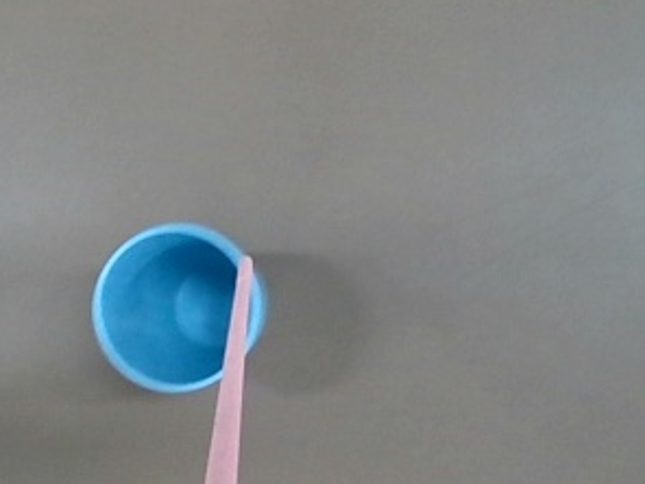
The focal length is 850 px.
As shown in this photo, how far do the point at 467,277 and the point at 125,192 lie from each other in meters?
0.207

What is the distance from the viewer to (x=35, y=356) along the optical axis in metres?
0.500

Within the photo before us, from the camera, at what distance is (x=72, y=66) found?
0.508 m

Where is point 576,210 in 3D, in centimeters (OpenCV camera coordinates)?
(14.0, -1.7, 48.1)

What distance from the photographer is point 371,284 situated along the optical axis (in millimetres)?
488

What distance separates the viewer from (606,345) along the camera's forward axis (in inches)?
18.74

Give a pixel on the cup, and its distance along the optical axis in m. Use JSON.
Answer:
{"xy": [173, 308], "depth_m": 0.486}

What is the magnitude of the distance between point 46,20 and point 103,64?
0.046 meters

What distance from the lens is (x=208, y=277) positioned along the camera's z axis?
0.489 metres

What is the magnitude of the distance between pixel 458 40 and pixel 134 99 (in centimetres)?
19.2

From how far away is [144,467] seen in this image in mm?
492

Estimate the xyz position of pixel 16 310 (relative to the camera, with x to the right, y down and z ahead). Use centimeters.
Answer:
(-18.8, 4.2, 50.3)

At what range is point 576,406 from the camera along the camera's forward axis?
1.559 feet

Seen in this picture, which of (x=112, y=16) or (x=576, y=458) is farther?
(x=112, y=16)

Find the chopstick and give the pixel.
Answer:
[225,448]

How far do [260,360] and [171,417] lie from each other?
6.4 centimetres

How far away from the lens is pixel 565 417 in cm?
47.5
